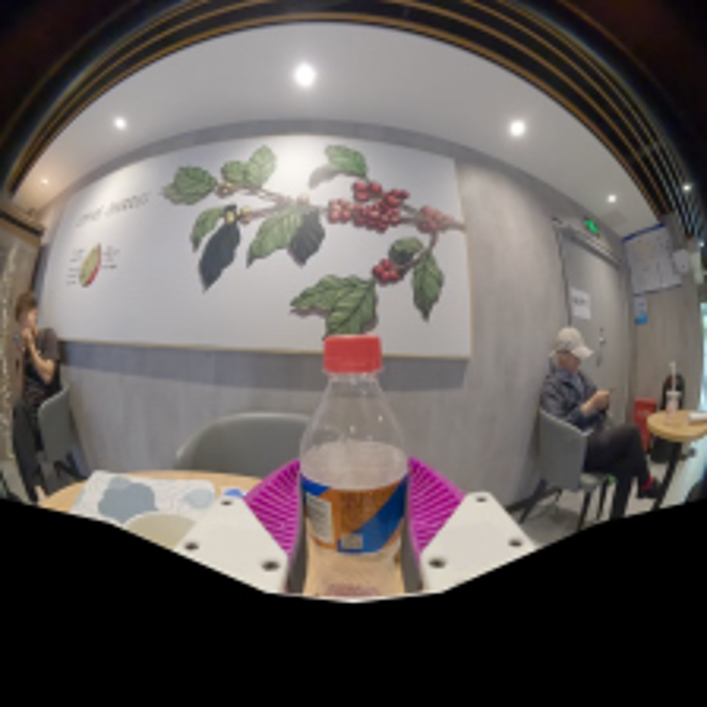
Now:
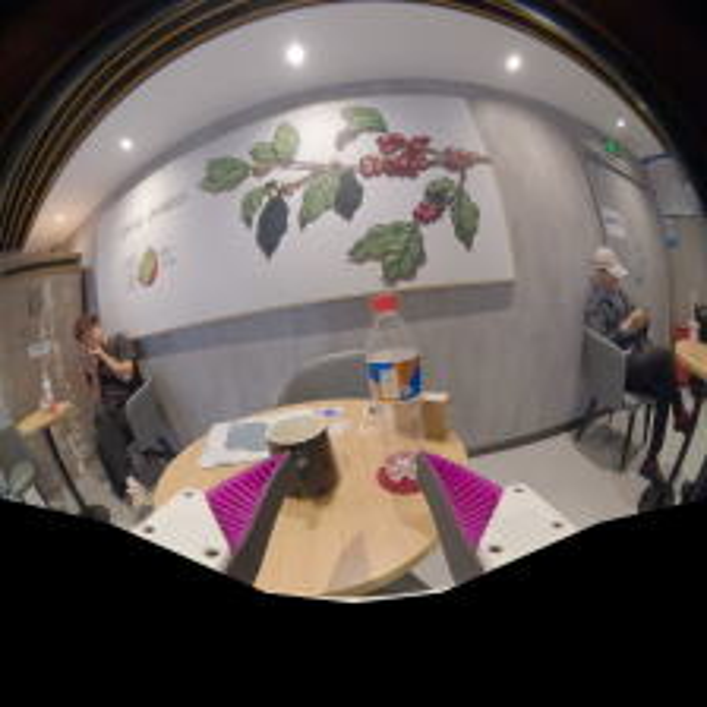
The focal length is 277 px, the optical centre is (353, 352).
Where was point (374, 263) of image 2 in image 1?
[317, 318]
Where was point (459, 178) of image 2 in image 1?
[429, 241]
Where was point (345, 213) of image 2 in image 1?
[299, 256]
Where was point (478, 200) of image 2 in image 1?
[444, 267]
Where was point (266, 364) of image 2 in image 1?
[180, 409]
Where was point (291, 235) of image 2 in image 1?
[236, 268]
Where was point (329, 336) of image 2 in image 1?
[254, 392]
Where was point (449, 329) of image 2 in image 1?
[390, 404]
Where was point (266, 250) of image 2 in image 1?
[205, 280]
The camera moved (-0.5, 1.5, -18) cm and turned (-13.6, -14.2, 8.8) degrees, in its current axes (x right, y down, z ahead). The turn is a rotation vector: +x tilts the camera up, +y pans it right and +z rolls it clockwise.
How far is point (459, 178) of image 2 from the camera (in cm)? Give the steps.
Same point in image 1: (429, 241)
Lens distortion: too large to triangulate
Depth ≈ 116.6 cm
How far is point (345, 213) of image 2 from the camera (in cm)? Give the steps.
Same point in image 1: (299, 256)
Lens distortion: too large to triangulate
Depth ≈ 126.4 cm
